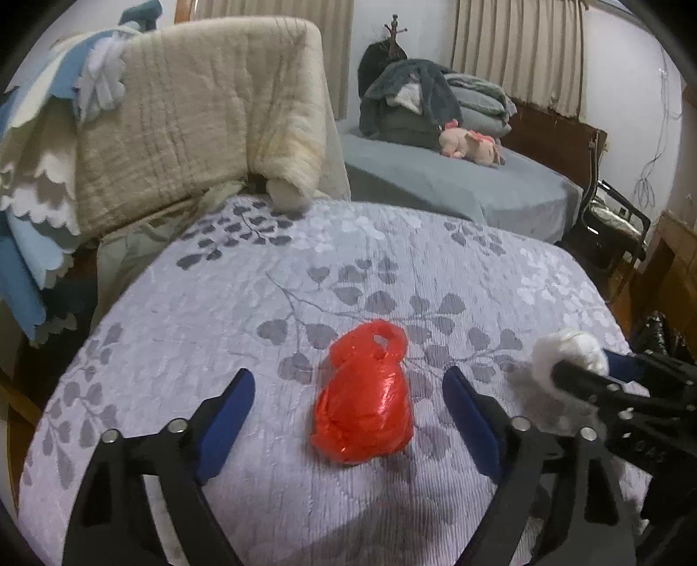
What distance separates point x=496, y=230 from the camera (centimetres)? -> Close to 33.8 centimetres.
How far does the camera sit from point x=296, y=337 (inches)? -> It's 7.3 inches away.
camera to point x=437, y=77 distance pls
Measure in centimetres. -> Somewhere near 96.0 centimetres.
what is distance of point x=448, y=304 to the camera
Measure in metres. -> Point x=448, y=304 sits about 0.222 metres away.
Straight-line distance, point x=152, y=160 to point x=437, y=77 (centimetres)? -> Somewhere around 137.9 centimetres.
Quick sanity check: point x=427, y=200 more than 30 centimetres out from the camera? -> yes
